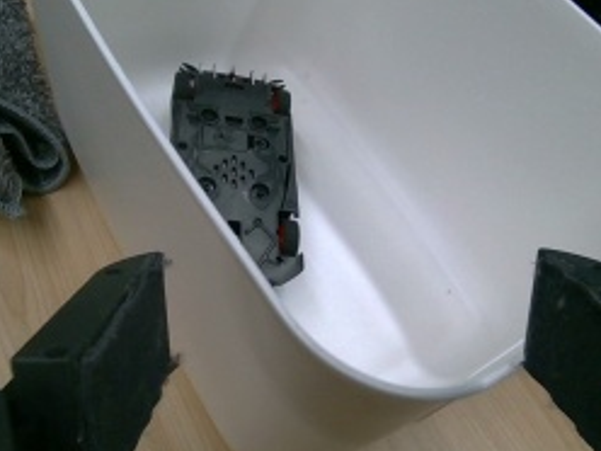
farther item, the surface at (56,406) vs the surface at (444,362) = surface at (444,362)
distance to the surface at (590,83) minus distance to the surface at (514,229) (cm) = -4.5
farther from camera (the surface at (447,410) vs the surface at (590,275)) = surface at (447,410)
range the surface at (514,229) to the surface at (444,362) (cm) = 8.0
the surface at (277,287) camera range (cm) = 28.2
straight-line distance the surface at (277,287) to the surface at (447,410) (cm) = 10.8
